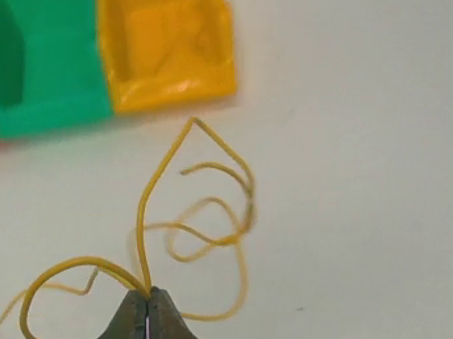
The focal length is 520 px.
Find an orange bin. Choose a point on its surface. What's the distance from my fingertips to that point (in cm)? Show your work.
Where the fingertips would meet: at (147, 300), depth ≈ 14.9 cm
Orange bin: at (166, 41), depth ≈ 55.4 cm
Ahead = object depth - fingertip depth = 55.4 - 14.9 = 40.5 cm
Right of the fingertips ≈ 1.7 cm
Down from the fingertips ≈ -23.2 cm
Total distance = √(ahead² + right² + down²) = √(40.5² + 1.7² + (-23.2)²) = 46.7 cm
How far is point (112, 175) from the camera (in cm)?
49.8
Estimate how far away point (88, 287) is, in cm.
44.9
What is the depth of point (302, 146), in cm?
46.7
